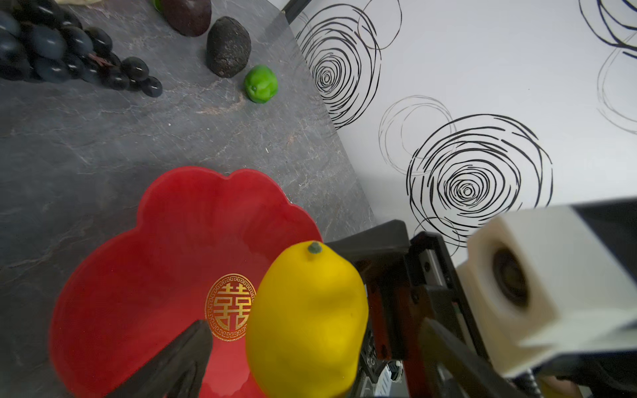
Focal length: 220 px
Compute the x-y correction (tool frame, no approach) needed to point the gripper at the lime. [cm] Use signs: + is right and up.

(-8.8, 8.4)

Looking at this frame, how far are the fingertips from the gold emblem, in cm?

16.6

How much farther forward along the gripper's axis is the lime than the fingertips, in cm?

32.7

Left/right offset of the grapes with respect to the end effector, in cm? Count right as positive.

-17.3

How far is the grapes from me, looking through this camera, in cm?

14.5

What's the vertical misalignment between the gripper heading and the grapes, seen in the wrist cam, in cm? Positive means up.

10.8

